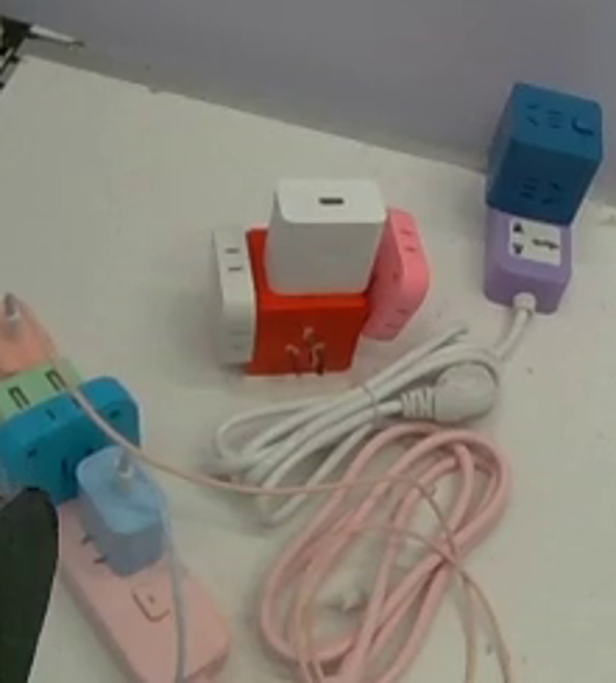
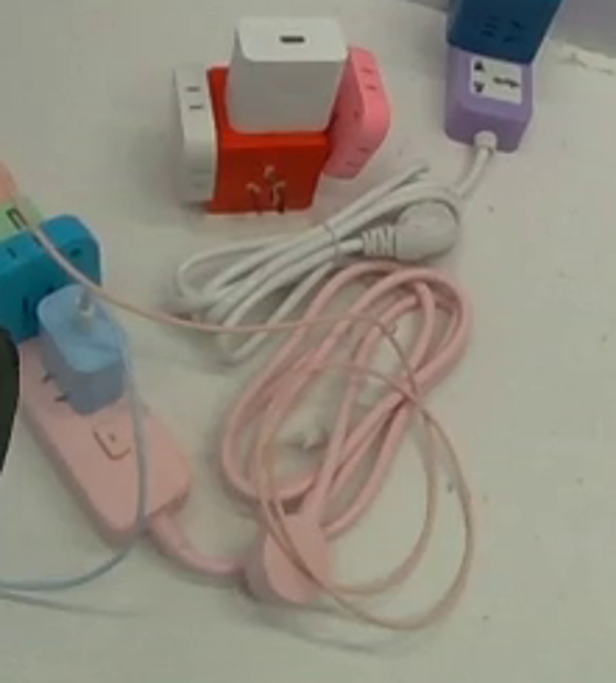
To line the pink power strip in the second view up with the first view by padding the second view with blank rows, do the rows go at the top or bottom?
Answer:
top
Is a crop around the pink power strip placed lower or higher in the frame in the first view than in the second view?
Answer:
lower
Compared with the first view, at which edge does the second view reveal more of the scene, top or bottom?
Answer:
bottom
